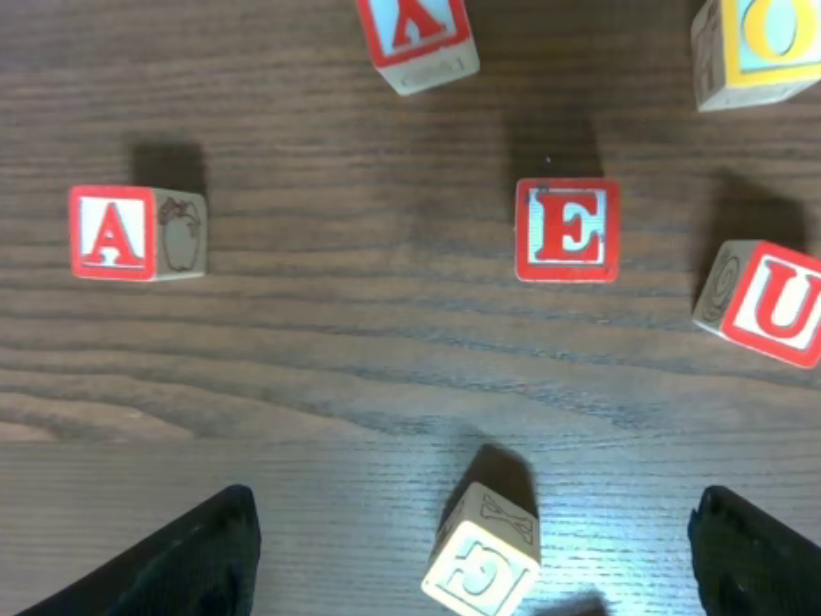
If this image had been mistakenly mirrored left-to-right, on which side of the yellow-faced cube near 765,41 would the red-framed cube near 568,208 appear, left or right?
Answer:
right
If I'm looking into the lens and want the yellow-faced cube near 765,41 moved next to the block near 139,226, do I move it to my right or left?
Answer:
right
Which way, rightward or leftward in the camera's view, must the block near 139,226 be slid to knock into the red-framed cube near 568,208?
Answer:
rightward
